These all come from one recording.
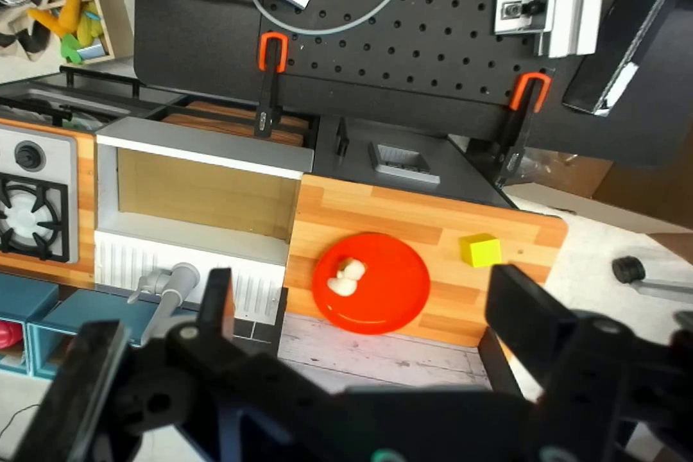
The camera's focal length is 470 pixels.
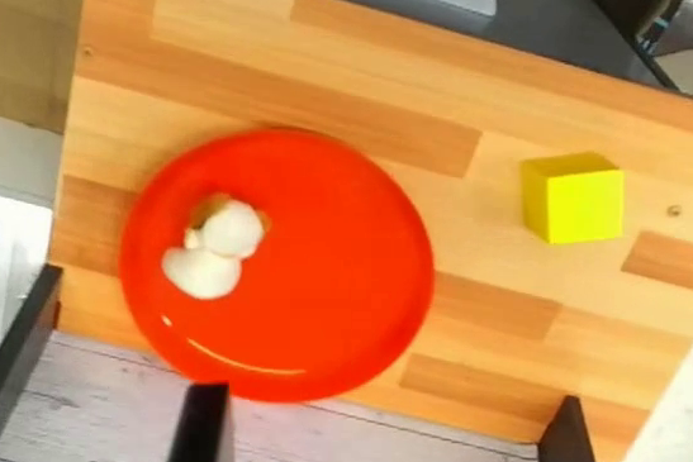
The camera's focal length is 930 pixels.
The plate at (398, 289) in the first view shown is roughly 0.19 meters across.
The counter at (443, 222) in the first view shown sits 0.72 meters from the camera.
